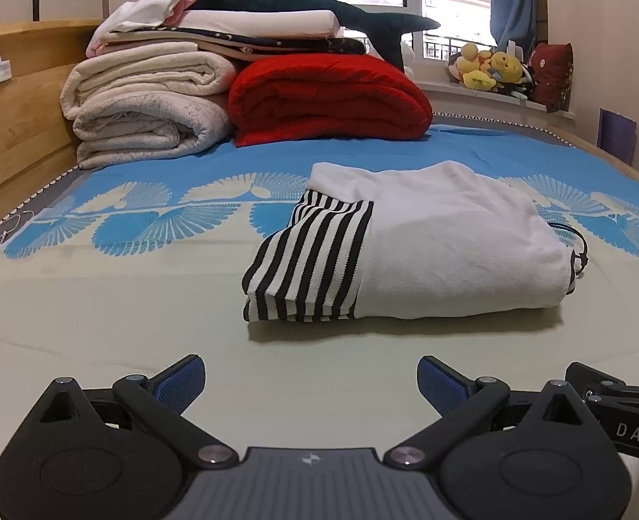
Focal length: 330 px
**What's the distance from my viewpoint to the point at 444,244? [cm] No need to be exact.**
Roughly 25 cm

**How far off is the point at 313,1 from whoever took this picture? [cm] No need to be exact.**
Roughly 78 cm

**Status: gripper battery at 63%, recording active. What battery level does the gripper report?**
The gripper reports a battery level of 63%.

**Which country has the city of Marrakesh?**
Marrakesh is in Morocco.

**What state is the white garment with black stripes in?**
Neatly folded

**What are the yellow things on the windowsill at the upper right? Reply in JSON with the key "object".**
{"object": "plush toys"}

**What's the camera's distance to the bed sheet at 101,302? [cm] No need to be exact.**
Roughly 32 cm

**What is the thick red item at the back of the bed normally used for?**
Keeping warm in bed

